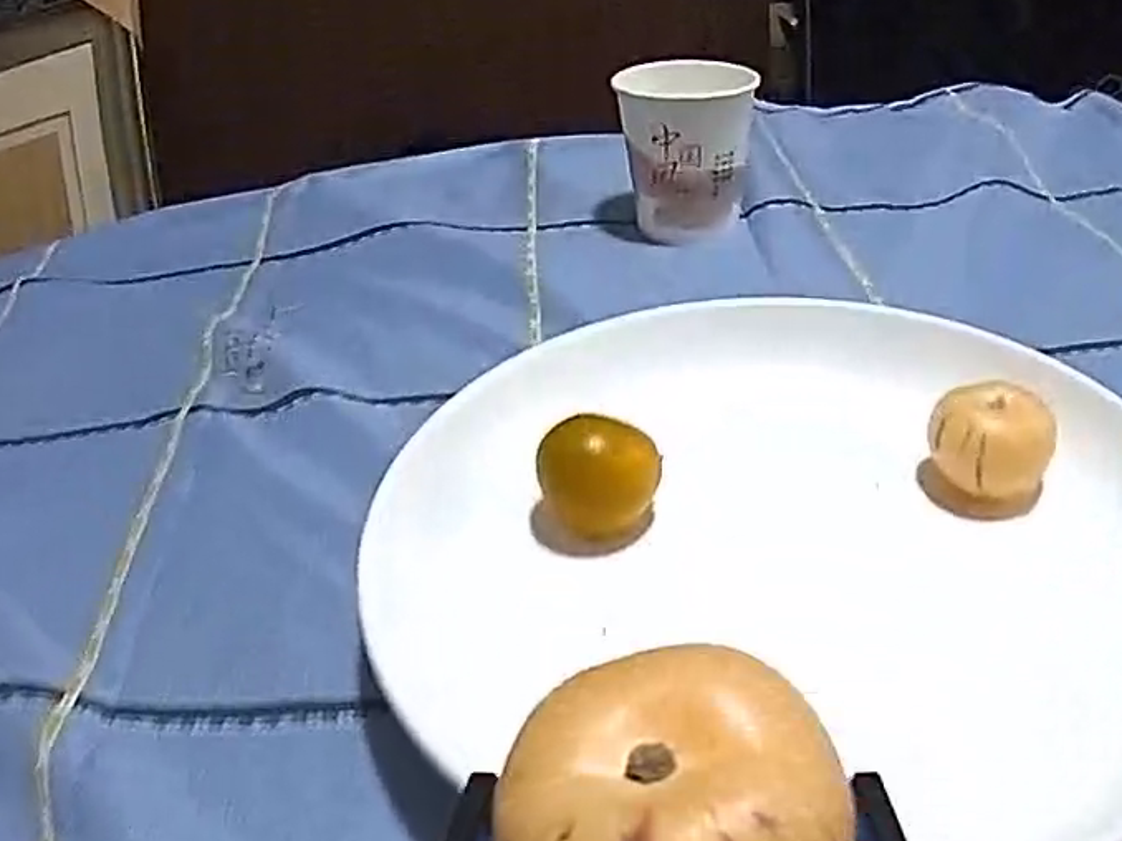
If the pale peach-coloured fruit at column 992, row 449 and the small yellow-green fruit at column 598, row 474 traded places, would the pale peach-coloured fruit at column 992, row 449 then be on the right or left of the small yellow-green fruit at column 598, row 474 in the photo? Format: JSON
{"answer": "left"}
Plotting raw top-origin pixel (x, y) centers on a standard y-up chart, which point sits nearer the chart's top, the pale peach-coloured fruit at column 992, row 449 or the paper cup at column 685, row 151? Format: JSON
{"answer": "the pale peach-coloured fruit"}
Would it be wrong to deny that the paper cup at column 685, row 151 is to the left of the pale peach-coloured fruit at column 992, row 449, from the camera's perspective? Format: JSON
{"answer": "yes"}
